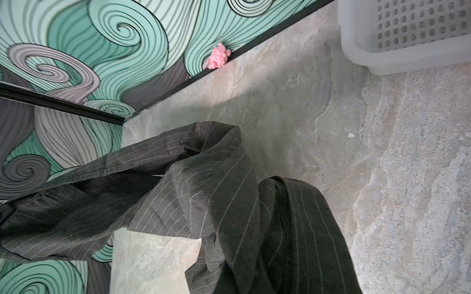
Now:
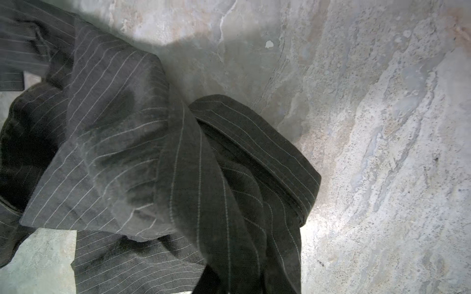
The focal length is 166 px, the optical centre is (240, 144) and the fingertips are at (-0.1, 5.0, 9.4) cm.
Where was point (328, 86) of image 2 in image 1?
[402, 166]
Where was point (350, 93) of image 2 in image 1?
[423, 173]
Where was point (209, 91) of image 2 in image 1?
[305, 161]
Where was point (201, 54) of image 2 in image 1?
[301, 138]
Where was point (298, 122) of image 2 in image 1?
[378, 189]
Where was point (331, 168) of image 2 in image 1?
[413, 231]
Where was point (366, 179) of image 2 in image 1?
[452, 247]
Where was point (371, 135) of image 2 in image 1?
[450, 208]
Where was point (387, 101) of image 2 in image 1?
[461, 182]
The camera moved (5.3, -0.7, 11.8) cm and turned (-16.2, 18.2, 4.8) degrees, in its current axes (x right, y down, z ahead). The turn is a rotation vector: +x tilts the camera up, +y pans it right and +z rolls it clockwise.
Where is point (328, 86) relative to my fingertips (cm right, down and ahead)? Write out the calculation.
Match in image 1: (402, 166)
Lens distortion: small, but non-square pixels can throw off triangulation
Depth ~ 16.8 cm
Right of the camera ~ 8.9 cm
Down from the camera ~ -5.5 cm
Offset = (right, down, depth) - fingertips = (8.9, -5.5, 16.8) - (-0.1, 5.0, 9.4) = (9.0, -10.5, 7.4) cm
Between the fingers? no
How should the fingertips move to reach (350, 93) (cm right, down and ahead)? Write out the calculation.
Match in image 1: (423, 173)
Lens distortion: small, but non-square pixels can throw off triangulation
Depth ~ 16.4 cm
Right of the camera ~ 10.8 cm
Down from the camera ~ -4.7 cm
Offset = (right, down, depth) - fingertips = (10.8, -4.7, 16.4) - (-0.1, 5.0, 9.4) = (10.9, -9.7, 7.0) cm
Between the fingers? no
